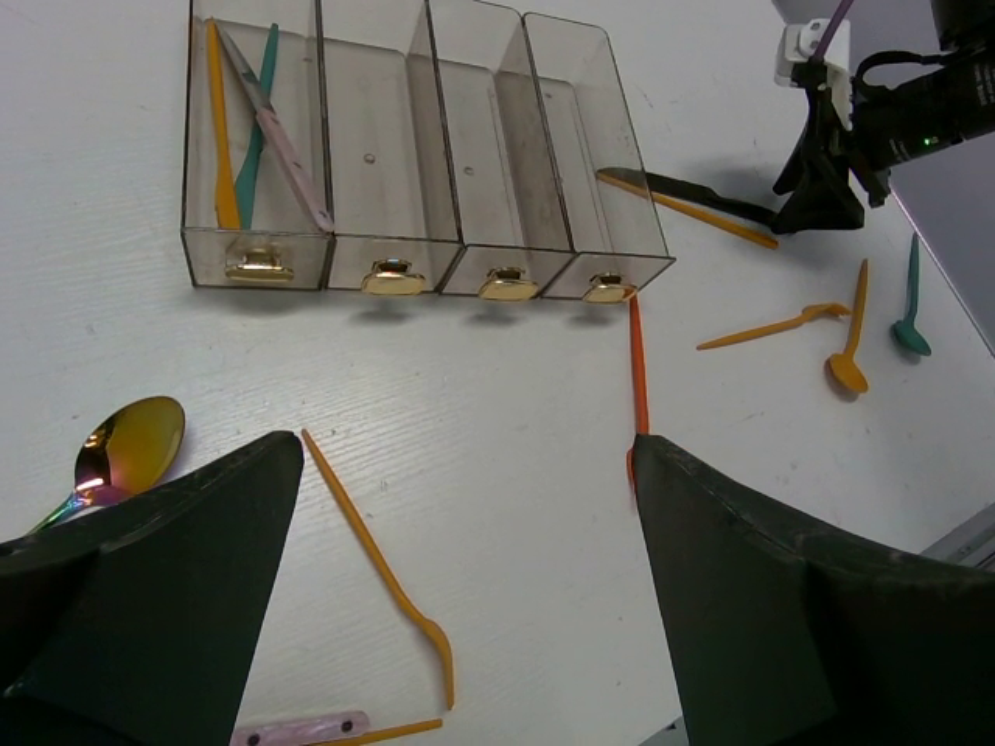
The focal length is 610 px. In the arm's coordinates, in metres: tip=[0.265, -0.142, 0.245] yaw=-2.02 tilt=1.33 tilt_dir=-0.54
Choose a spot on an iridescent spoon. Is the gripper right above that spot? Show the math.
Iridescent spoon: at (129, 451)
Spot straight below the gripper: (334, 565)
Offset right in the picture ≈ -0.114 m
Offset up in the picture ≈ 0.048 m
Picture right, in the arm's axes = (cos(yaw), sin(yaw)) = (cos(-2.02), sin(-2.02)) = (-0.434, -0.901)
Picture up, in the arm's axes = (-sin(yaw), cos(yaw)) = (0.901, -0.434)
Move = offset right × picture right + offset up × picture up = -0.114 × (-0.434, -0.901) + 0.048 × (0.901, -0.434) = (0.093, 0.082) m
Goal = tip + move = (0.265, -0.142) + (0.093, 0.082) = (0.358, -0.060) m
Length of the move = √(0.093² + 0.082²) = 0.124 m
Lined up (within 0.02 m)? 0.124 ≥ 0.02, so no
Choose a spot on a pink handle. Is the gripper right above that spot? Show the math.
Pink handle: at (302, 185)
Spot straight below the gripper: (334, 565)
Offset right in the picture ≈ -0.051 m
Offset up in the picture ≈ 0.203 m
Picture right, in the arm's axes = (cos(yaw), sin(yaw)) = (cos(-2.02), sin(-2.02)) = (-0.434, -0.901)
Picture up, in the arm's axes = (-sin(yaw), cos(yaw)) = (0.901, -0.434)
Move = offset right × picture right + offset up × picture up = -0.051 × (-0.434, -0.901) + 0.203 × (0.901, -0.434) = (0.205, -0.042) m
Goal = tip + move = (0.265, -0.142) + (0.205, -0.042) = (0.470, -0.184) m
Length of the move = √(0.205² + (-0.042)²) = 0.209 m
Lined up (within 0.02 m)? 0.209 ≥ 0.02, so no
